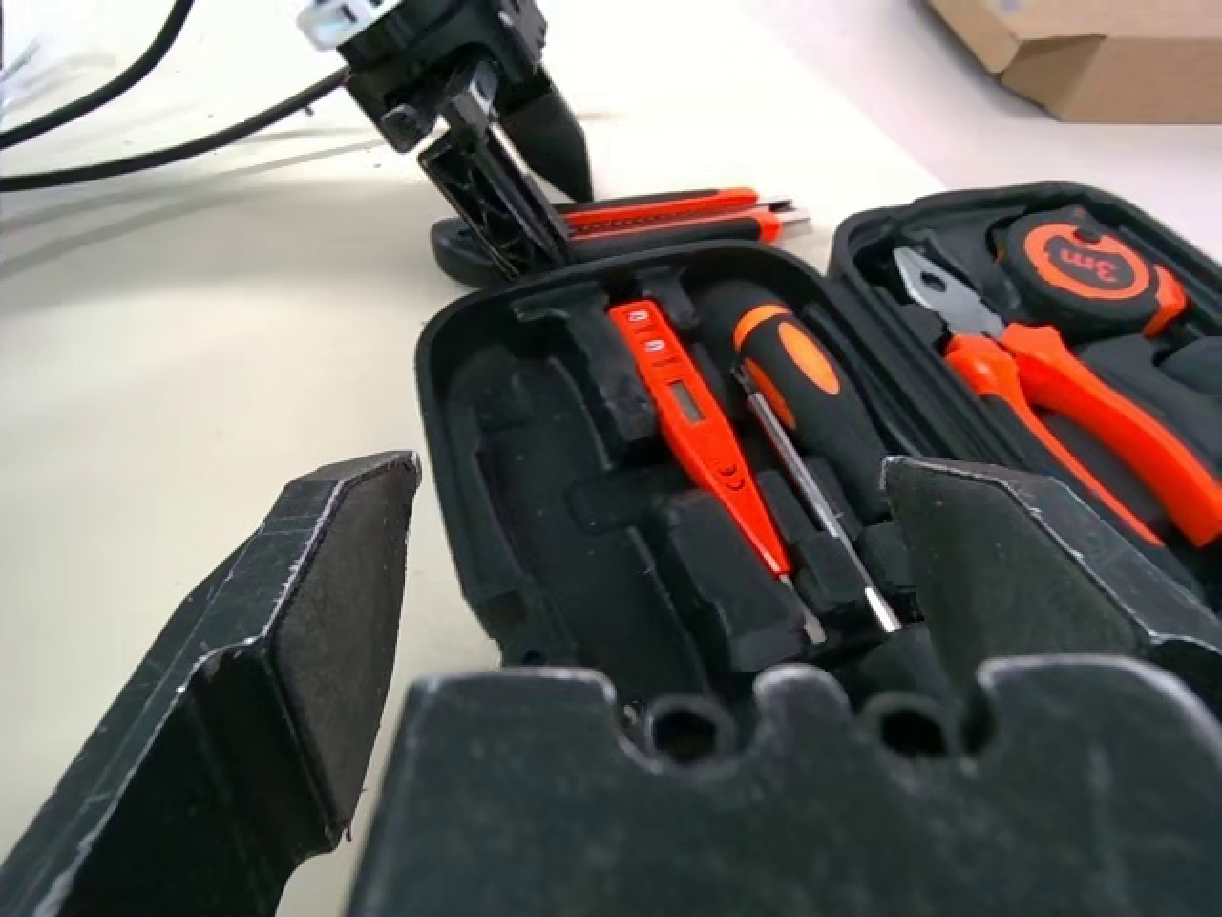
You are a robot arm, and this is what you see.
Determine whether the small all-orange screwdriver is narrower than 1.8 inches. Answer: yes
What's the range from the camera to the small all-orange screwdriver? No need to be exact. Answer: 9 inches
